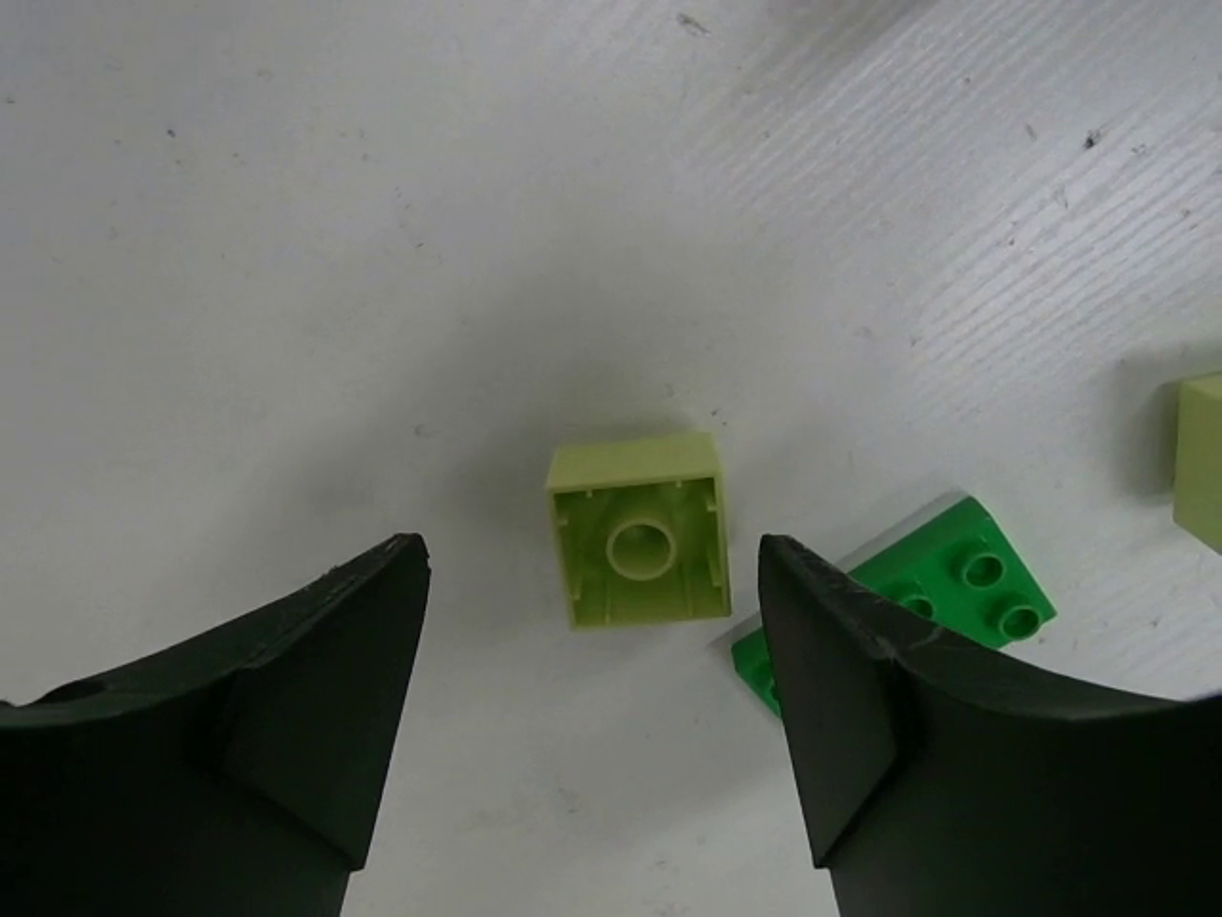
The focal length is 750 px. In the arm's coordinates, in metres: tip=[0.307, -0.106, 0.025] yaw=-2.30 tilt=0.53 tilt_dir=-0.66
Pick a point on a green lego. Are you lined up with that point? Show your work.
Green lego: pixel (638, 520)
Going straight down, the gripper lands at: (587, 550)
Gap right in the image ~ 0.010 m
Gap up in the image ~ 0.011 m
Image right, in the arm's axes = (cos(yaw), sin(yaw)) = (cos(-2.30), sin(-2.30)) = (-0.666, -0.746)
Image up, in the arm's axes = (-sin(yaw), cos(yaw)) = (0.746, -0.666)
Move = gap right * image right + gap up * image up = 0.010 * (-0.666, -0.746) + 0.011 * (0.746, -0.666) = (0.002, -0.015) m
Target = tip + move = (0.307, -0.106) + (0.002, -0.015) = (0.309, -0.121) m
Distance to move = sqrt(0.002**2 + (-0.015)**2) = 0.015 m
Lined up (within 0.02 m)? 0.015 < 0.02, so yes
